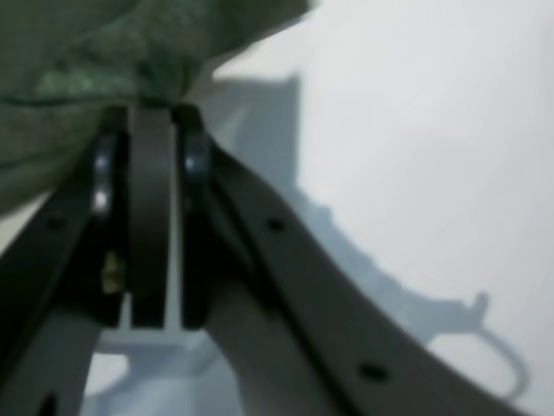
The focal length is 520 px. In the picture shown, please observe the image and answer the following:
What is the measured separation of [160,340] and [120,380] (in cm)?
2.6

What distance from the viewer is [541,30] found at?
170 mm

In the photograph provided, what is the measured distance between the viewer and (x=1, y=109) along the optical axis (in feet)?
0.434

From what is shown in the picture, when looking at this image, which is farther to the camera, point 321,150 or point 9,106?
point 321,150

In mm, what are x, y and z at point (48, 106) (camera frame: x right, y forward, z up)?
(-63, 133, 28)

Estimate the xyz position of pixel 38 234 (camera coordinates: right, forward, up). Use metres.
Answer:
(-0.038, 0.077, -0.004)

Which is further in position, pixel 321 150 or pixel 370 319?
pixel 321 150

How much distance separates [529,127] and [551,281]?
0.201 ft

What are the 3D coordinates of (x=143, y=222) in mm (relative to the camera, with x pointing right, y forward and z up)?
(-24, 90, -3)

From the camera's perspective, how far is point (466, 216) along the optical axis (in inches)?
7.62

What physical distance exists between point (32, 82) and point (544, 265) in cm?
18.4

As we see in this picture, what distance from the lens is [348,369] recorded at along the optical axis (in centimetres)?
6.2

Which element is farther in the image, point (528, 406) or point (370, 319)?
point (528, 406)

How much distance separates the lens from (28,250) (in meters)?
0.073

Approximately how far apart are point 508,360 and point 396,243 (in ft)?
0.236

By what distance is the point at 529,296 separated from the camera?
0.697 feet

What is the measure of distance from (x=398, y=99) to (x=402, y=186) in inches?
1.19

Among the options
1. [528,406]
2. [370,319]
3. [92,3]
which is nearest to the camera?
[370,319]

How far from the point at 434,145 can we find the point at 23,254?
142 millimetres

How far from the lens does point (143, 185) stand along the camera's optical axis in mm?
89

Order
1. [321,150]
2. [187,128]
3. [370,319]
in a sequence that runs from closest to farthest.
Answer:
[370,319] → [187,128] → [321,150]

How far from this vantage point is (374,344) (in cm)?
6.7

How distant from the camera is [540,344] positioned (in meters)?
0.223
